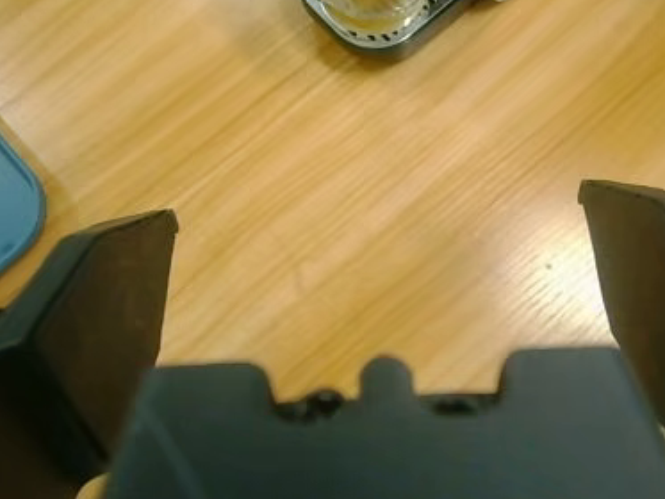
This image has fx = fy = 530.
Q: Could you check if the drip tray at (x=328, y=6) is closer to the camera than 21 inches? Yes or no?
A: yes
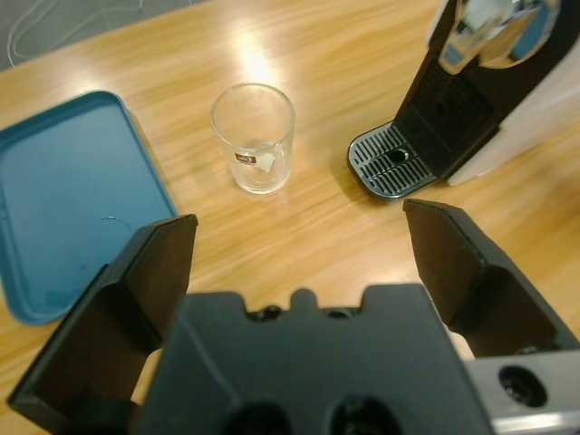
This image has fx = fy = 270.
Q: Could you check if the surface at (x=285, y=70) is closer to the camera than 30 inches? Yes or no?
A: yes
